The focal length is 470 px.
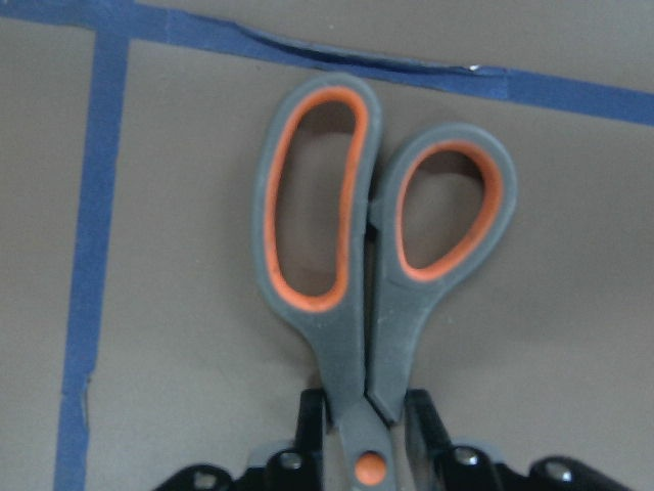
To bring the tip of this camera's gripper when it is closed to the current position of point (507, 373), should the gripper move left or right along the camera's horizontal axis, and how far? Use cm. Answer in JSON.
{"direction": "right", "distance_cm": 4.8}

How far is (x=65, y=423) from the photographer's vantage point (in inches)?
5.96

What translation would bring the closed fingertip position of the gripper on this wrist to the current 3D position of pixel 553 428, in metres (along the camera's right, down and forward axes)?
(0.065, 0.004, 0.001)

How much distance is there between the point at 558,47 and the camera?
0.146 meters

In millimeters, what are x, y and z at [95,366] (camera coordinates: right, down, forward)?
(-74, 38, 150)

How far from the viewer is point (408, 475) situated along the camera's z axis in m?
0.163

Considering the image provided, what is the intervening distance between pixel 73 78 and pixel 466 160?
0.120m

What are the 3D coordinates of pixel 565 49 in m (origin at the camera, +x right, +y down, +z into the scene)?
(0.073, -0.061, 0.146)

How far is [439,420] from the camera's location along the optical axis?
5.28 inches

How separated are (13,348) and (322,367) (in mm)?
97

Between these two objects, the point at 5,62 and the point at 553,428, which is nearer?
the point at 5,62

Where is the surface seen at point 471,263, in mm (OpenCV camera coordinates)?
(44, 5, 147)

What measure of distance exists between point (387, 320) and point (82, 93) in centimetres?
11.4

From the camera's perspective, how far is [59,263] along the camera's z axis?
0.476 feet

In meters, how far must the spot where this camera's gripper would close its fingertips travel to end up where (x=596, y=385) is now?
0.079

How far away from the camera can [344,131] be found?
144 millimetres

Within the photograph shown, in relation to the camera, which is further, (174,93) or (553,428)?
(553,428)

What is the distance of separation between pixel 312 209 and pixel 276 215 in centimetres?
1.1

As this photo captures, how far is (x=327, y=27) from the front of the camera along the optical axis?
0.464 feet

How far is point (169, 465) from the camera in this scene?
0.509 ft

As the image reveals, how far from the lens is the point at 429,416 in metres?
0.137

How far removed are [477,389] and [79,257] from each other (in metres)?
0.134
